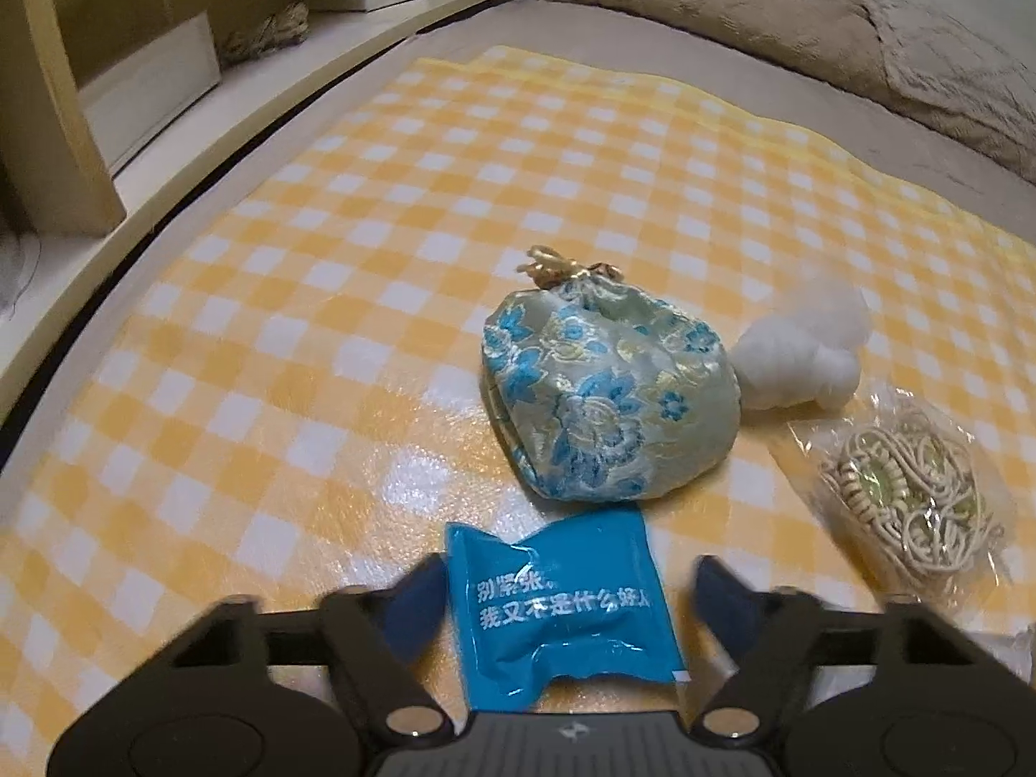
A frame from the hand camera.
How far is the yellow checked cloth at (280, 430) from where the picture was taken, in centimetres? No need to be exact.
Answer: approx. 18 centimetres
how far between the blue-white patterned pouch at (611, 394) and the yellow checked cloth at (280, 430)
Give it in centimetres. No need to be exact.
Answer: approx. 12 centimetres
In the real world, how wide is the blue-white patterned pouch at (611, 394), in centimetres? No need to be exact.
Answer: approx. 9 centimetres
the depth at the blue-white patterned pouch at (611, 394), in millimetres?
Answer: approx. 166 millimetres
